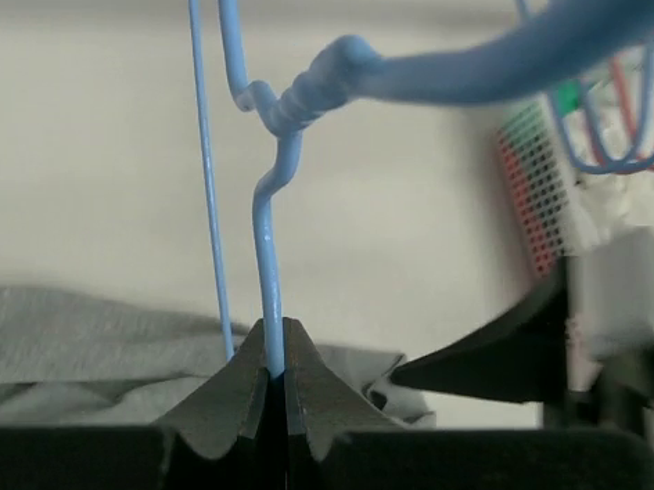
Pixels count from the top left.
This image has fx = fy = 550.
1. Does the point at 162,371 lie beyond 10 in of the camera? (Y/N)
Y
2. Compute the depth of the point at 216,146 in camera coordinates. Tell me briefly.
Estimated at 19.1 in.
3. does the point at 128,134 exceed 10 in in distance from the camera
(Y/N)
Y
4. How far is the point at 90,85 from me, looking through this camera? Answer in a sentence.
That's 17.6 in.
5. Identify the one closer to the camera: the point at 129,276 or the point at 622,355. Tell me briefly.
Should be the point at 622,355.
